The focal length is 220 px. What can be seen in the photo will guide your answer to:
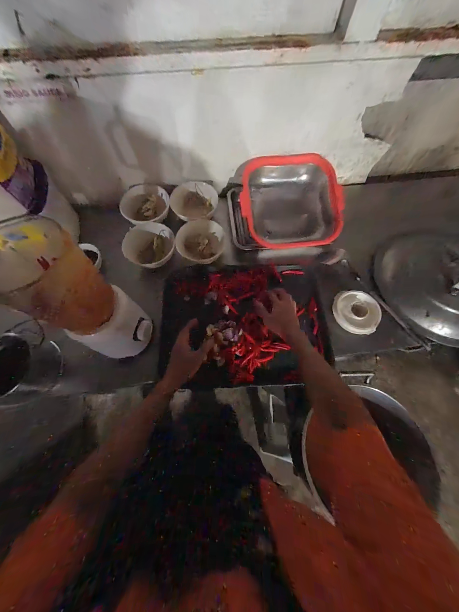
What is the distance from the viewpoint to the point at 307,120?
0.623 m

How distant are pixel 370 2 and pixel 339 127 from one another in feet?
0.724

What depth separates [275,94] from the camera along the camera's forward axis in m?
0.567

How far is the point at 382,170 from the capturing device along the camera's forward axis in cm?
85.5

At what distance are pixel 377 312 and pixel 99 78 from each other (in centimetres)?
89.0

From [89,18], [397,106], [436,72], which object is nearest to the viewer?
[89,18]

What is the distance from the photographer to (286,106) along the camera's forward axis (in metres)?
0.593

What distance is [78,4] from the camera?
16.69 inches

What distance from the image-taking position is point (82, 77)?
492 millimetres

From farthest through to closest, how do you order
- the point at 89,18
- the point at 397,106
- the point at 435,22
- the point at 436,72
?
the point at 397,106 > the point at 436,72 > the point at 435,22 > the point at 89,18

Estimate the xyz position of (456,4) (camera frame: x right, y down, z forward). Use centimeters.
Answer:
(51.7, -68.6, 50.3)

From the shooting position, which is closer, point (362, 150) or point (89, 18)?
point (89, 18)

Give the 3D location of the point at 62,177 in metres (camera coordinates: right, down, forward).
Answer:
(-0.495, -0.381, 0.655)

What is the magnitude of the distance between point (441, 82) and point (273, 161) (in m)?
0.497

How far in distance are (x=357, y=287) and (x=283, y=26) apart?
2.111 ft

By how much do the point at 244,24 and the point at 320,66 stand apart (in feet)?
0.640

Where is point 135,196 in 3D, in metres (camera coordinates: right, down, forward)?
(-0.306, -0.353, 0.715)

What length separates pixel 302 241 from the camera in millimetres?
722

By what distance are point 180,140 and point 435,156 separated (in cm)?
91.1

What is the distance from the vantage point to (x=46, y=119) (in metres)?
0.539

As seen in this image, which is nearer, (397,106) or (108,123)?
(108,123)

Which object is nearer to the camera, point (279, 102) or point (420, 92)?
point (279, 102)

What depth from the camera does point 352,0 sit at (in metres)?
0.459
